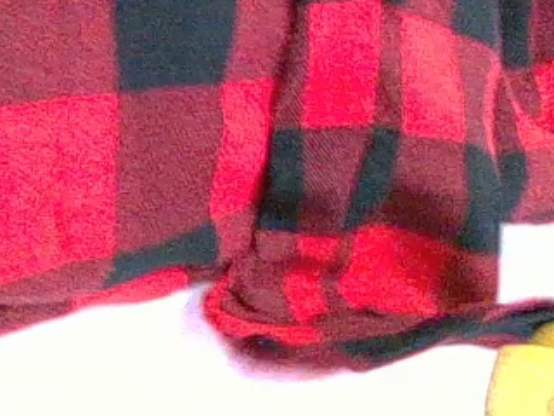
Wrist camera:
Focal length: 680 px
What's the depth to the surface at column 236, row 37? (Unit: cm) 18.2 centimetres
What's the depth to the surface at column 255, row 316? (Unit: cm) 22.0 centimetres
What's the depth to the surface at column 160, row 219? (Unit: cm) 17.6 centimetres
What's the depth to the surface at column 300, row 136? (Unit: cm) 20.2 centimetres
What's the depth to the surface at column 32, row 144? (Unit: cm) 14.5 centimetres
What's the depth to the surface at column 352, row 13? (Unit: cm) 19.2 centimetres
